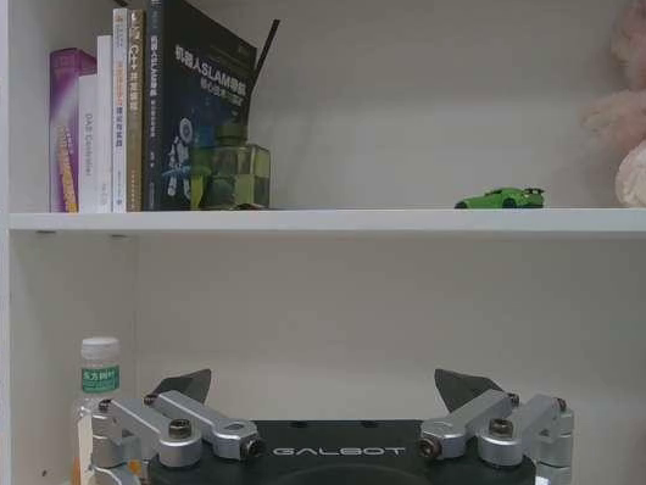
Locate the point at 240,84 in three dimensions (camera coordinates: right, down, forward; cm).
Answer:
(-11.7, -22.1, 67.6)

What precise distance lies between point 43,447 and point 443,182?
1.985 ft

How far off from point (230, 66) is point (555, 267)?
496 mm

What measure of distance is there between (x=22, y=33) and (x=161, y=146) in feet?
0.68

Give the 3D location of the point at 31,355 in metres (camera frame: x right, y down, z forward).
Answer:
(-0.346, 0.133, 0.539)

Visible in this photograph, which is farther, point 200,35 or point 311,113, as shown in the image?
point 311,113

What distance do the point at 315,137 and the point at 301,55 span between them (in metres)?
0.12

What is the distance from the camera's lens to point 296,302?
680 mm

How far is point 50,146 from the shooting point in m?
0.57

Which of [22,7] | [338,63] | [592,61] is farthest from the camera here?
[338,63]

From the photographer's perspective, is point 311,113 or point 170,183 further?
point 311,113

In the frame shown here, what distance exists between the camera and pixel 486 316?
62.5cm

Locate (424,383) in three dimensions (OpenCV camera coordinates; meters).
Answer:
(0.135, 0.190, 0.640)

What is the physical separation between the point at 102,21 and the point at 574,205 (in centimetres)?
67.6

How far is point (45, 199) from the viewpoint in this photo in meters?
0.56

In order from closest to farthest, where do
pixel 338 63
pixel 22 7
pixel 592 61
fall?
pixel 22 7
pixel 592 61
pixel 338 63

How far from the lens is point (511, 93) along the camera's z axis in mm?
624

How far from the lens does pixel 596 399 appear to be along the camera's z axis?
596 millimetres

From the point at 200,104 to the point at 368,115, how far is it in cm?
22.5

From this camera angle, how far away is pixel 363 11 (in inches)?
26.37

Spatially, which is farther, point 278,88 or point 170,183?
point 278,88

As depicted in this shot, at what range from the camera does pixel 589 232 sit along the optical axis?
408 millimetres

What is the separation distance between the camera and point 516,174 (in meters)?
0.62
